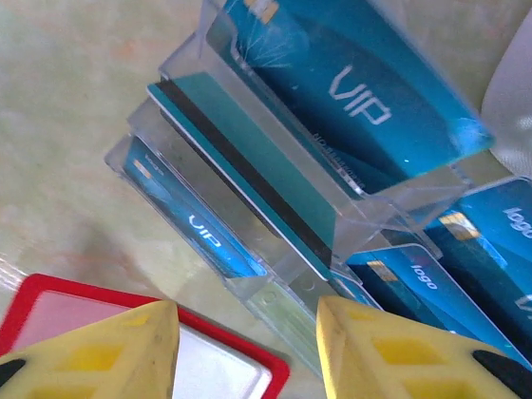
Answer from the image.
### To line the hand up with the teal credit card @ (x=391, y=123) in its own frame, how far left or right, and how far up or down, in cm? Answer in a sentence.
To line the gripper up with the teal credit card @ (x=391, y=123) in its own frame, it should move 4.5 centimeters to the right and 3.8 centimeters up.

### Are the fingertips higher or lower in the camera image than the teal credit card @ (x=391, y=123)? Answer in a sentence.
The fingertips are lower in the camera image.

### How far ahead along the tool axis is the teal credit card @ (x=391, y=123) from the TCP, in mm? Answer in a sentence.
The along-axis distance from the fingertips to the teal credit card @ (x=391, y=123) works out to 41 millimeters.

